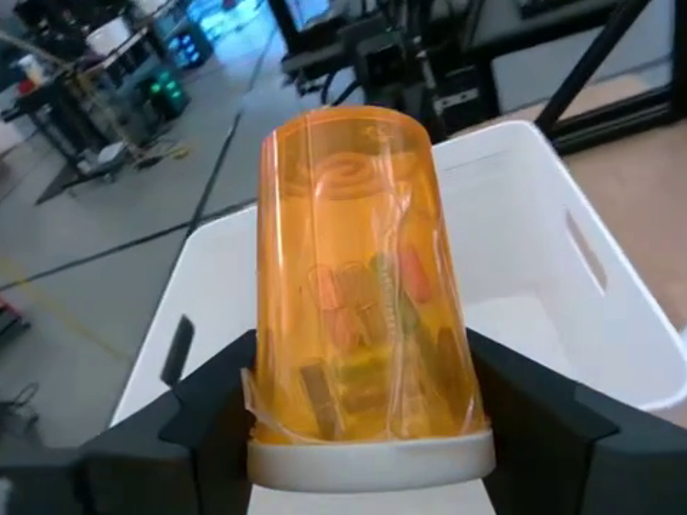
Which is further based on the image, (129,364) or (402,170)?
(129,364)

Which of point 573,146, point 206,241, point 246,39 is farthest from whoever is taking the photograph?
point 246,39

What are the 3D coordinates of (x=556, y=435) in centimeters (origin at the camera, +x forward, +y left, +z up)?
(6.7, -3.0, -2.5)

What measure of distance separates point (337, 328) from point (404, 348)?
12 millimetres

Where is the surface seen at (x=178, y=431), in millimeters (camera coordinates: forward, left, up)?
(60, 22, -23)

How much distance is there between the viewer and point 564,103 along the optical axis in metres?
0.68

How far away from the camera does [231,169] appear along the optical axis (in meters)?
3.06

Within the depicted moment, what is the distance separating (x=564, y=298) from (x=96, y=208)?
3702 millimetres

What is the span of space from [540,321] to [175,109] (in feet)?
14.17

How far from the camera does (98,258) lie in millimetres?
2892

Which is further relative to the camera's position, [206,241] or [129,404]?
[206,241]

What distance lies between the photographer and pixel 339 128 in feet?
0.30

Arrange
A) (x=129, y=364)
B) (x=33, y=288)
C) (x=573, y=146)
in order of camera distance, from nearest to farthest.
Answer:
(x=573, y=146) < (x=129, y=364) < (x=33, y=288)

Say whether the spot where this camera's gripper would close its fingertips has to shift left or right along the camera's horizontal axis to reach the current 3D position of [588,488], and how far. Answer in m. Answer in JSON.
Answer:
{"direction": "right", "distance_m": 0.029}

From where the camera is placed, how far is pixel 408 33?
1.651 feet

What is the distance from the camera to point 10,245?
3541 mm

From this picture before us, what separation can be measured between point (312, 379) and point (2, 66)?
4077 millimetres

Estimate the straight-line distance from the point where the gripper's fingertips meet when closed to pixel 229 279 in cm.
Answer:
42.4

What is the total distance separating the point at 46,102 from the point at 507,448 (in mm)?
4042

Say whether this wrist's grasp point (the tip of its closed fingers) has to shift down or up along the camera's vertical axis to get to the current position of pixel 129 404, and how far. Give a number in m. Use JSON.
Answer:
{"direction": "down", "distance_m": 0.094}

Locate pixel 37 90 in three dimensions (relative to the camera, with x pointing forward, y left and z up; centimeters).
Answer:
(318.3, 220.9, 120.7)

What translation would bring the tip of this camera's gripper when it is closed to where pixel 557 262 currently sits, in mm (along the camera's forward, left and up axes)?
(343, -199, 15)

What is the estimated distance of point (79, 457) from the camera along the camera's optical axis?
34mm

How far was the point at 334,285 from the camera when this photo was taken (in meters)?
0.08

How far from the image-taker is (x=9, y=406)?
1875mm

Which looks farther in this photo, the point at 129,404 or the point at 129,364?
the point at 129,364
